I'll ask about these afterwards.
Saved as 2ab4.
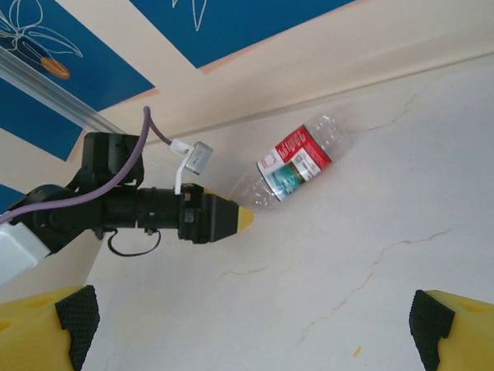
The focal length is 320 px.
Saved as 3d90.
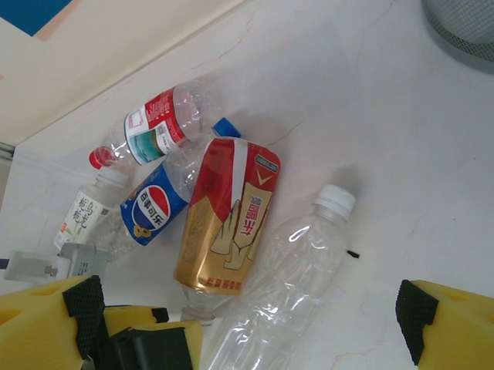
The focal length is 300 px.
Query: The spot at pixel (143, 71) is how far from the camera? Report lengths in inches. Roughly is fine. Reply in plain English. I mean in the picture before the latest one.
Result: I'd estimate 24 in.
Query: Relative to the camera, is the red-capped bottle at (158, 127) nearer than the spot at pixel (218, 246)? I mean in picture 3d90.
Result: no
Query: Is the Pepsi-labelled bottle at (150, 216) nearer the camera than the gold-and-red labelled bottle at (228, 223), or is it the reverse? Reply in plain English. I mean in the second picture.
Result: Going with the gold-and-red labelled bottle.
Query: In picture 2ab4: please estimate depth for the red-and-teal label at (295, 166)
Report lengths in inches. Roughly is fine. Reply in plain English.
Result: It's 17 in away.
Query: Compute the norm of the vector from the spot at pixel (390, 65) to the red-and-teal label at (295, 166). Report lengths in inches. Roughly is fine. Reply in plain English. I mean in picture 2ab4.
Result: Straight line: 8 in.
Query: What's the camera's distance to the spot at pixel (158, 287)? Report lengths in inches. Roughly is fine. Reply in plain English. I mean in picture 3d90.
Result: Its depth is about 14 in.
